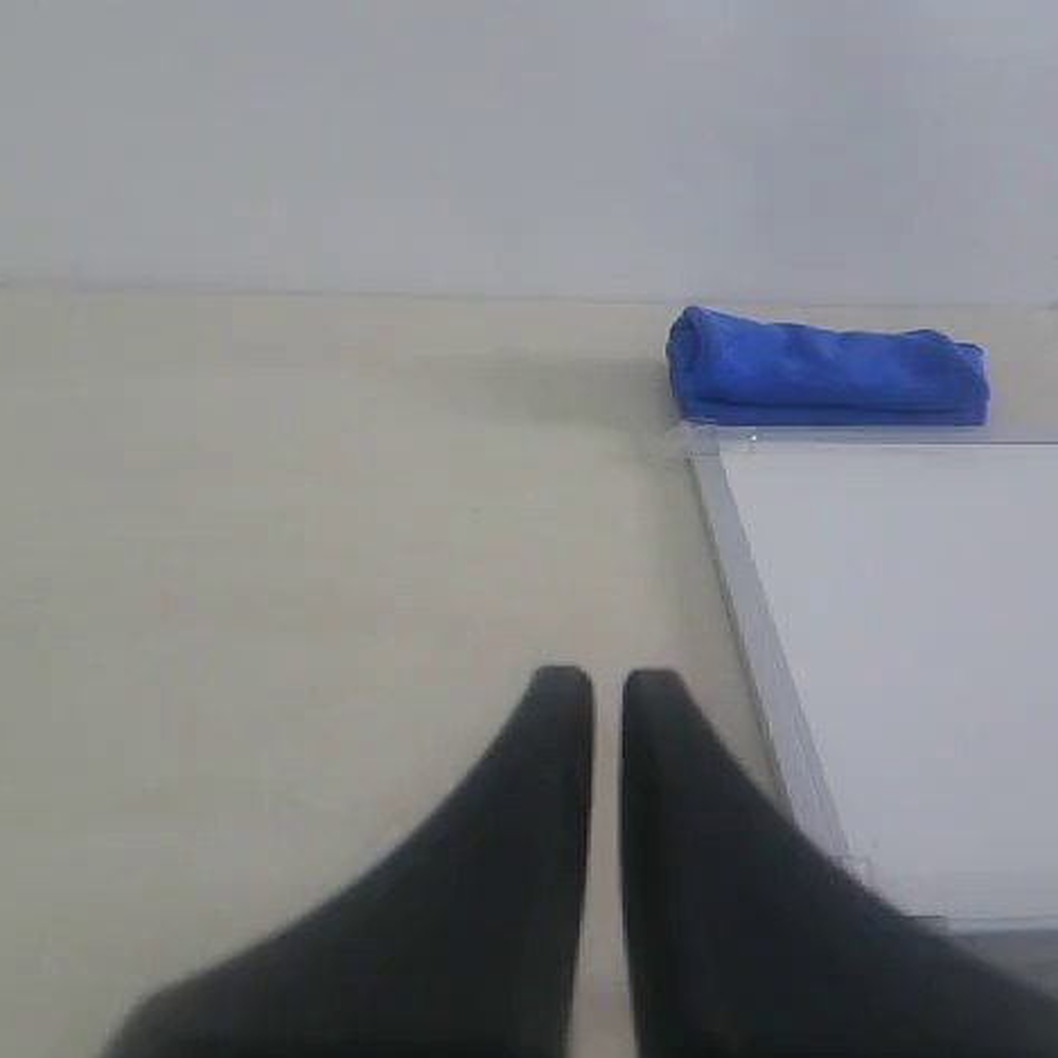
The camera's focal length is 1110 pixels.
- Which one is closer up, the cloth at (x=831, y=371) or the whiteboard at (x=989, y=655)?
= whiteboard
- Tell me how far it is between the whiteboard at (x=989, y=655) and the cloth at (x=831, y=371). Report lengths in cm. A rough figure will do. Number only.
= 19
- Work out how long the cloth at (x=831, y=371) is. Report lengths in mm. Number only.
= 163
